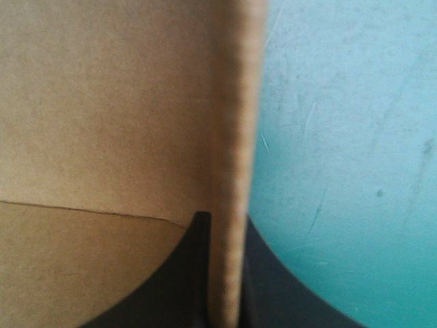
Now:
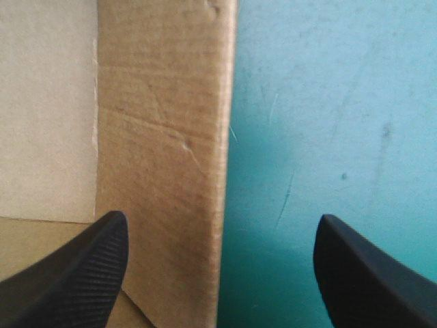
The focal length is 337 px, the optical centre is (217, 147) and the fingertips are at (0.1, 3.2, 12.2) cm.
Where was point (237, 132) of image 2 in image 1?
[269, 141]
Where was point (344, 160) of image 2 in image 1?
[381, 176]
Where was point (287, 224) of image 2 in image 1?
[316, 240]
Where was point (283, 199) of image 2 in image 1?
[314, 214]
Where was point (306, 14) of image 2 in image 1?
[352, 19]
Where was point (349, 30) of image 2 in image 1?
[397, 39]
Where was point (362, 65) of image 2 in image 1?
[407, 76]
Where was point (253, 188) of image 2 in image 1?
[284, 201]
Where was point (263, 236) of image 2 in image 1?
[291, 251]
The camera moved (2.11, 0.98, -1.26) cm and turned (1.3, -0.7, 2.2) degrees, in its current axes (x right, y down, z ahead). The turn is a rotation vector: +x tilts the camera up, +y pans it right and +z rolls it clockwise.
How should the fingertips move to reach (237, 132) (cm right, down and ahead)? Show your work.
Same point in image 1: (269, 141)
Lens distortion: small
With the camera's turn undone = (269, 141) rotated by (-1.3, 0.7, -2.2) degrees = (273, 147)
Disparity in x = 273 - 237 = 36 px
Pixels from centre = 273 - 217 = 56 px
Depth = (focal length × move right - pixels from centre × move ahead) / disparity = (337 × 2.11 - 56 × (-1.26)) / 36 = (711.07 - (-70.56)) / 36 = 781.63 / 36 = 21.7 cm
Right of the camera = (x - centre x) × depth / focal length = (237 - 217) × 21.7 / 337 = 1.3 cm
Down from the camera = (y - centre y) × depth / focal length = (132 - 147) × 21.7 / 337 = -1.0 cm
Offset = (right, down, depth) - fingertips = (1.3, -1.0, 21.7) - (0.1, 3.2, 12.2) = (1.2, -4.2, 9.5) cm
Between the fingers? no
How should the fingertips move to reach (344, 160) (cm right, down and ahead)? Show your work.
Same point in image 1: (381, 176)
Lens distortion: small
With the camera's turn undone = (381, 176) rotated by (-1.3, 0.7, -2.2) degrees = (388, 177)
Disparity in x = 388 - 344 = 44 px
Pixels from centre = 388 - 217 = 171 px
Depth = (focal length × move right - pixels from centre × move ahead) / disparity = (337 × 2.11 - 171 × (-1.26)) / 44 = (711.07 - (-215.46)) / 44 = 926.53 / 44 = 21.1 cm
Right of the camera = (x - centre x) × depth / focal length = (344 - 217) × 21.1 / 337 = 8.0 cm
Down from the camera = (y - centre y) × depth / focal length = (160 - 147) × 21.1 / 337 = 0.8 cm
Offset = (right, down, depth) - fingertips = (8.0, 0.8, 21.1) - (0.1, 3.2, 12.2) = (7.9, -2.4, 8.9) cm
Between the fingers? no
